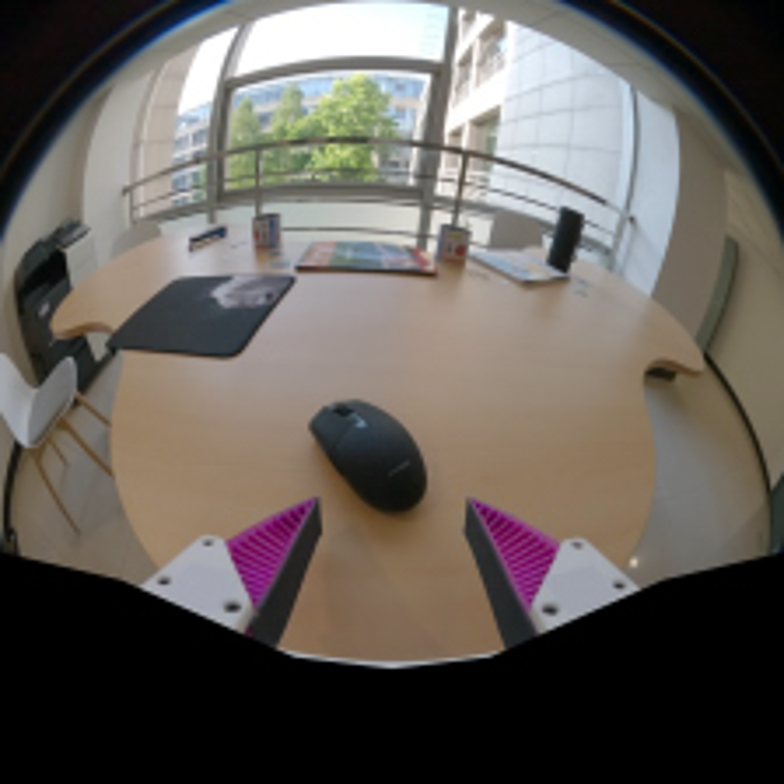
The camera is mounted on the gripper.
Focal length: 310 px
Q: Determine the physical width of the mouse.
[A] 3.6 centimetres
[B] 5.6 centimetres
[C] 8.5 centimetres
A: B
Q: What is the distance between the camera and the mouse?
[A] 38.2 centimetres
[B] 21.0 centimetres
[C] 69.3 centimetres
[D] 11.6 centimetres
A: B
